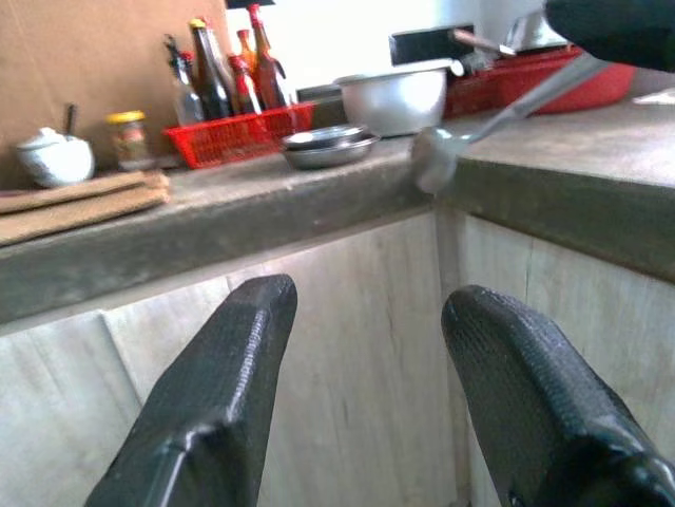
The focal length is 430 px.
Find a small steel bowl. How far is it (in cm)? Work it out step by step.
Pixel: (345, 153)
Edges: (289, 161), (373, 147)
Size in pixels = sqrt((373 - 289)**2 + (161 - 147)**2) = 85 px
True size ~ 12.6 cm
Depth = focal length * true size / size in pixels = 430 * 12.6 / 85 = 63.7 cm
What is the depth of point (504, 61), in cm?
79.6
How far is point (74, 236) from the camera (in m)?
0.492
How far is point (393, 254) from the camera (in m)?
0.647
